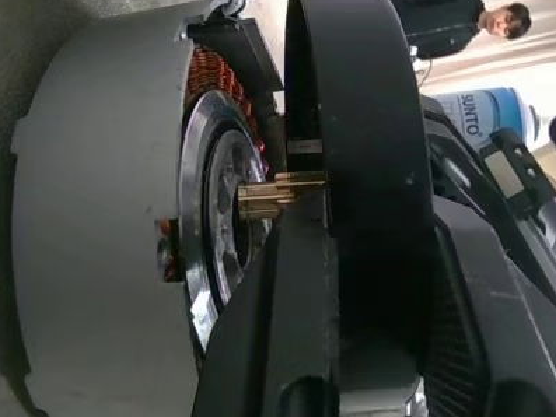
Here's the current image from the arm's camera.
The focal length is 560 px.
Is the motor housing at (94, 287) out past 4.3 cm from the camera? yes
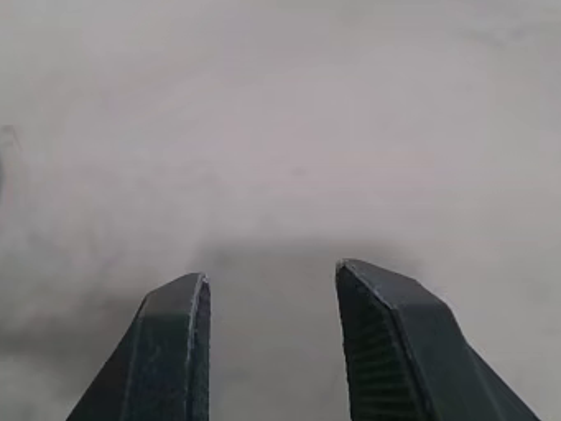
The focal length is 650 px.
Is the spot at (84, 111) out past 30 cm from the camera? no
